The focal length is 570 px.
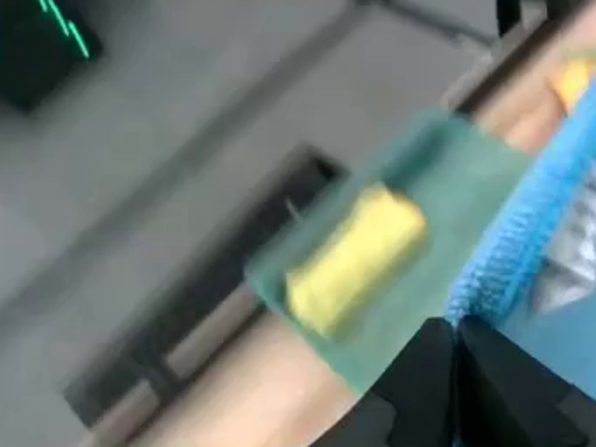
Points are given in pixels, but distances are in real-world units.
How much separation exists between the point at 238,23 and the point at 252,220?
5.012 feet

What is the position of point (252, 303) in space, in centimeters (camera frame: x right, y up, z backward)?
(-4.1, -7.6, -55.4)

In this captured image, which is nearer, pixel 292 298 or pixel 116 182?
pixel 292 298

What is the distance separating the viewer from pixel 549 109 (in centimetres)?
56.0

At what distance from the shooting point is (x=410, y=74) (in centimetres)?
178.7

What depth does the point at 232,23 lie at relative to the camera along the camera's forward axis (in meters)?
2.299

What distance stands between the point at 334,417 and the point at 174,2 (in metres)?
2.399

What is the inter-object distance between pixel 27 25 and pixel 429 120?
216.0cm

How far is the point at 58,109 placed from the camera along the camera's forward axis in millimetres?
2400

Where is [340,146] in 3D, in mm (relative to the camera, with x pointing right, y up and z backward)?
(132, 230, -1730)

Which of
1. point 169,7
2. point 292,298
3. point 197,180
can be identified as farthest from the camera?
point 169,7

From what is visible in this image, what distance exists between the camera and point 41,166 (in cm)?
223.3

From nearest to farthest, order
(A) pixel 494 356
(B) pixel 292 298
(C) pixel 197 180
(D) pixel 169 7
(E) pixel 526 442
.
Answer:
(E) pixel 526 442
(A) pixel 494 356
(B) pixel 292 298
(C) pixel 197 180
(D) pixel 169 7

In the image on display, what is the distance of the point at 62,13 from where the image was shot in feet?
7.795

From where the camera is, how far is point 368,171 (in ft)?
1.877

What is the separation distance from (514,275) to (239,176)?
1.746 meters

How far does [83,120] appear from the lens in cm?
230.2

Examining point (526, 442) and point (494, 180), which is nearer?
point (526, 442)

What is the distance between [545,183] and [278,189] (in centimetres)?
89.0

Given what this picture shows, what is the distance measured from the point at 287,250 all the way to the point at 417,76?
1.369 m

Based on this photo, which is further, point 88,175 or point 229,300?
point 88,175

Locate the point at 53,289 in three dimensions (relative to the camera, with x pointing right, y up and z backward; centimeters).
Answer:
(-72.9, -20.3, -186.7)

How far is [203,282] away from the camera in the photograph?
93.6 cm
